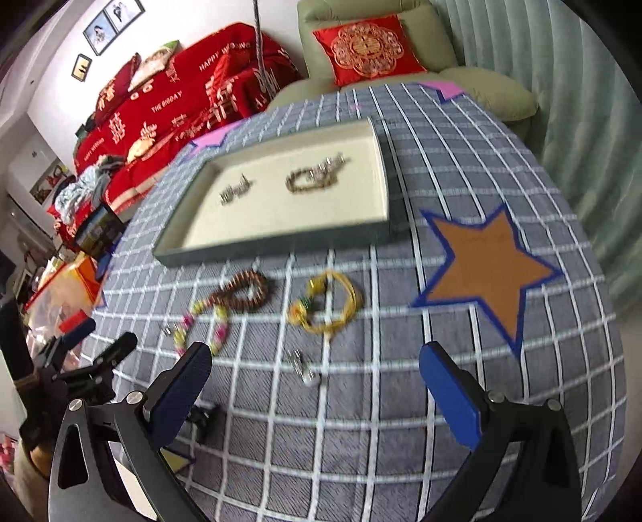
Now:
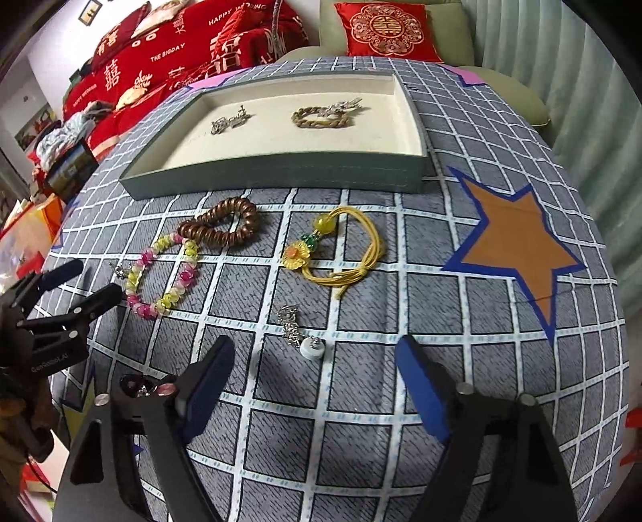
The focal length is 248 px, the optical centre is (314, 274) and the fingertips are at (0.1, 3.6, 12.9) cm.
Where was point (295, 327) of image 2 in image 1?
[299, 363]
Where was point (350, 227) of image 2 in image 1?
[336, 284]
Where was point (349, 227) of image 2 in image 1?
[335, 284]
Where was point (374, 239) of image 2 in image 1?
[352, 295]
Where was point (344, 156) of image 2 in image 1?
[327, 230]
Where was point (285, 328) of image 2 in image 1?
[293, 365]
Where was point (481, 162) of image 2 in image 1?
[453, 195]
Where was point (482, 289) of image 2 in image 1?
[445, 320]
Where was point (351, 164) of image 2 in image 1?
[330, 235]
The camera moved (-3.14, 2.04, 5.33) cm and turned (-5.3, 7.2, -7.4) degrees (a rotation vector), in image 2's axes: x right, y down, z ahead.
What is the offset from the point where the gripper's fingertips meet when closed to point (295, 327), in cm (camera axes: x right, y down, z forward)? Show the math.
In image 1: (299, 363)
Lens distortion: small
Corrected for the turn = (299, 363) rotated by (5.3, -7.2, 7.4) degrees = (258, 335)
Shift in x = 258 − 295 = -37 px
Pixels from centre = 258 − 314 = -56 px
Depth = (focal length × move right − pixels from centre × move ahead) ÷ shift = (248 × (-3.14) − (-56) × 5.33) ÷ (-37) = (-778.72 − (-298.48)) ÷ (-37) = -480.24 ÷ (-37) = 13.0 cm
Right of the camera = (x − centre x) × depth ÷ focal length = (295 − 314) × 13.0 ÷ 248 = -1.0 cm
Down from the camera = (y − centre y) × depth ÷ focal length = (327 − 274) × 13.0 ÷ 248 = 2.8 cm
From the fingertips = (right, down, depth) − fingertips = (-1.0, 2.8, 13.0) − (0.1, 3.6, 12.9) = (-1.1, -0.8, 0.1) cm
Between the fingers? yes
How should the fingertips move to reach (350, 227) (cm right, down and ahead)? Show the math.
In image 1: (336, 284)
Lens distortion: small
Corrected for the turn = (336, 284) rotated by (5.3, -7.2, 7.4) degrees = (305, 262)
Shift in x = 305 − 350 = -45 px
Pixels from centre = 305 − 314 = -9 px
Depth = (focal length × move right − pixels from centre × move ahead) ÷ shift = (248 × (-3.14) − (-9) × 5.33) ÷ (-45) = (-778.72 − (-47.97)) ÷ (-45) = -730.75 ÷ (-45) = 16.2 cm
Right of the camera = (x − centre x) × depth ÷ focal length = (350 − 314) × 16.2 ÷ 248 = 2.4 cm
Down from the camera = (y − centre y) × depth ÷ focal length = (227 − 274) × 16.2 ÷ 248 = -3.1 cm
From the fingertips = (right, down, depth) − fingertips = (2.4, -3.1, 16.2) − (0.1, 3.6, 12.9) = (2.3, -6.7, 3.3) cm
Between the fingers? no
